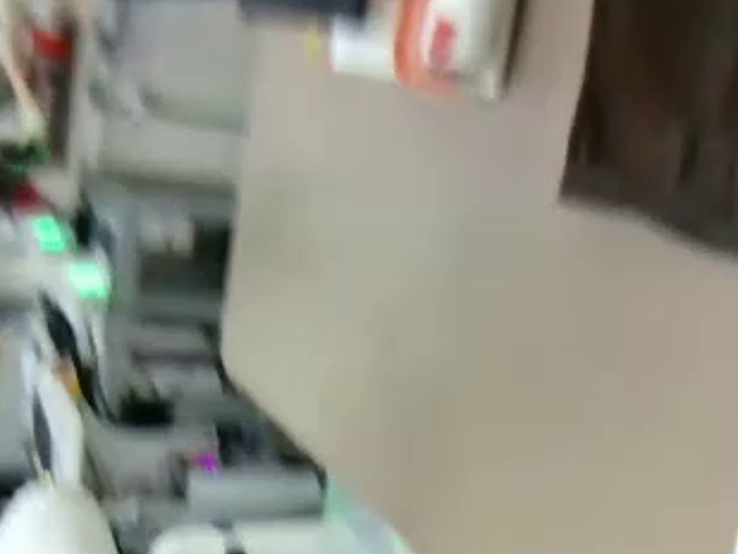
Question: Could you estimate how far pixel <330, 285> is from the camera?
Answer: 78.2 centimeters, roughly.

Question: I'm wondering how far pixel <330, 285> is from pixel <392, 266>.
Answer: Just about 10.9 centimeters.

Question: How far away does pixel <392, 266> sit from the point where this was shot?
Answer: About 68.7 centimeters.

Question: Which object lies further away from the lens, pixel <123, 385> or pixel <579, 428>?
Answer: Pixel <123, 385> is deeper.

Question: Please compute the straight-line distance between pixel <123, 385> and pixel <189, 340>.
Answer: Roughly 25.3 centimeters in a straight line.

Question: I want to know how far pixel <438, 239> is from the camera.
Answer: Close to 63.5 centimeters.

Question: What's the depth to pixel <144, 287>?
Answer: Somewhere near 230.2 centimeters.

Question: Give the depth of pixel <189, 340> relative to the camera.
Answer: 240.5 centimeters.

